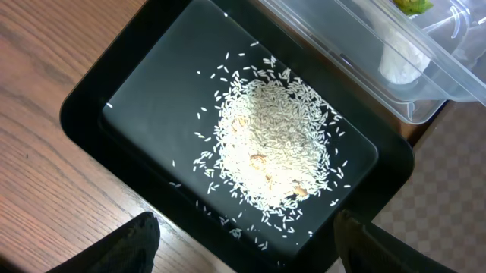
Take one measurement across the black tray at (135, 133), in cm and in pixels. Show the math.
Physical size ≈ 19.2 cm
Edge pixels: (171, 218), (307, 52)
Size in the image = sqrt((307 - 171)^2 + (218 - 52)^2) = 215 px
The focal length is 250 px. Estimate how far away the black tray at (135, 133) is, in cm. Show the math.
Depth = focal length * physical size / size in the image = 250 * 19.2 / 215 = 22.3 cm
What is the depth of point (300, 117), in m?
0.25
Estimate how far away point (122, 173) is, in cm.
21.6
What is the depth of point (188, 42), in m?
0.24
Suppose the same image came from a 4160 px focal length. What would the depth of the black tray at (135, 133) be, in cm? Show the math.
Depth = focal length * physical size / size in the image = 4160 * 19.2 / 215 = 371.5 cm
